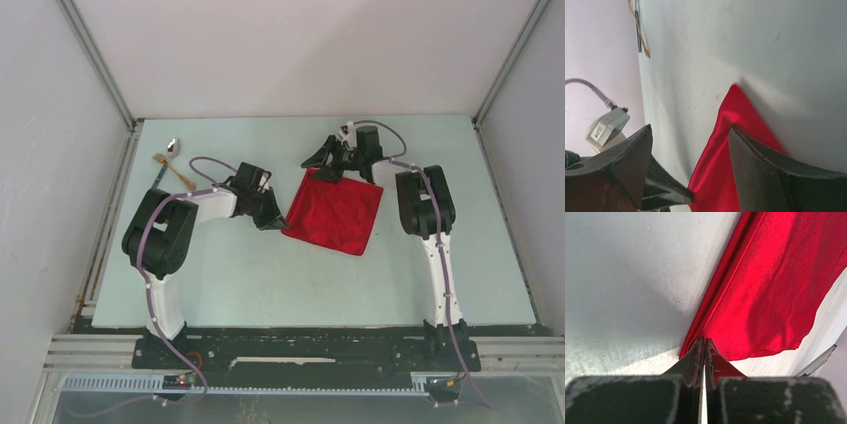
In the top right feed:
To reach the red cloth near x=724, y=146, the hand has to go right.
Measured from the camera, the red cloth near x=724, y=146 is 0.16 meters away.
